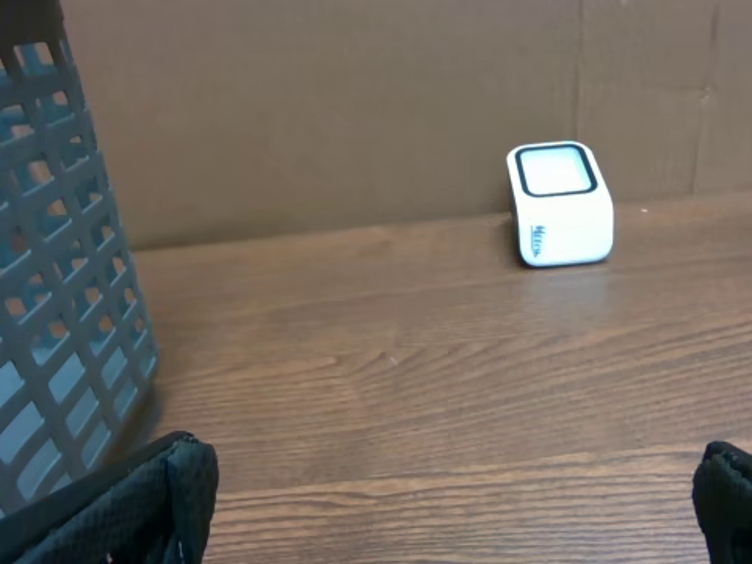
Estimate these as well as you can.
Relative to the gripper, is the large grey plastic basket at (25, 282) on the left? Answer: Yes.
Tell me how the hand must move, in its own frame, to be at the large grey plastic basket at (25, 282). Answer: 0.189 meters left, 0.027 meters down, 0.131 meters forward.
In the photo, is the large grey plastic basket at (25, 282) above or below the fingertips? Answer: Above.
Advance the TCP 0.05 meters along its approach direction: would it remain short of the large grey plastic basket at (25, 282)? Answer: Yes.
